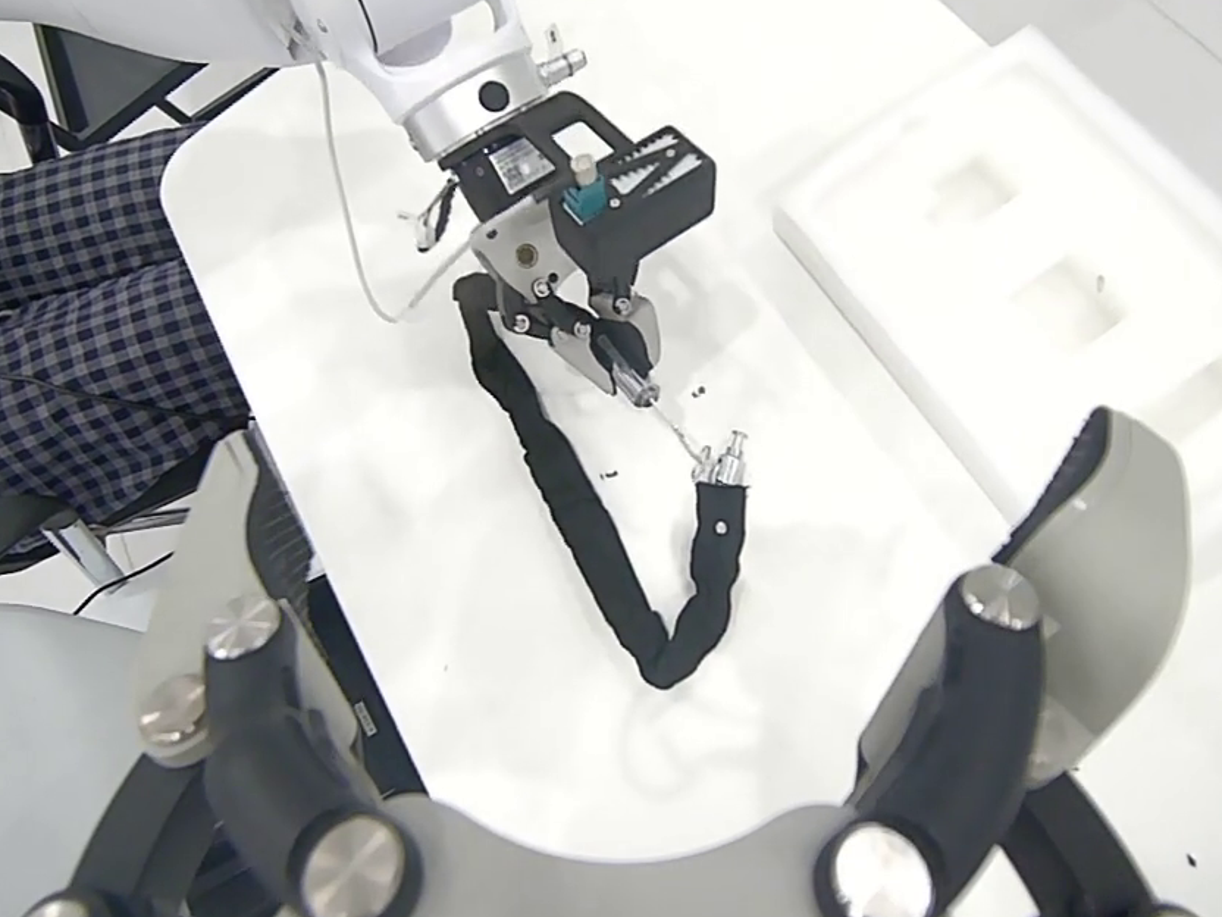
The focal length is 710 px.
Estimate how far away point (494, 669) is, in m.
0.46
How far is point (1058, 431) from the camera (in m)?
0.40
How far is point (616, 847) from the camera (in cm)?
41.9
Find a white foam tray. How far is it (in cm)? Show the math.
Position in the image: (1015, 246)
Opposite edges: (944, 439), (1207, 191)
Apparent span = sqrt((1207 - 944)**2 + (439 - 191)**2) = 361 px
Actual span ~ 21.9 cm
Distance = focal length * actual span / apparent span = 710 * 21.9 / 361 = 43.1 cm
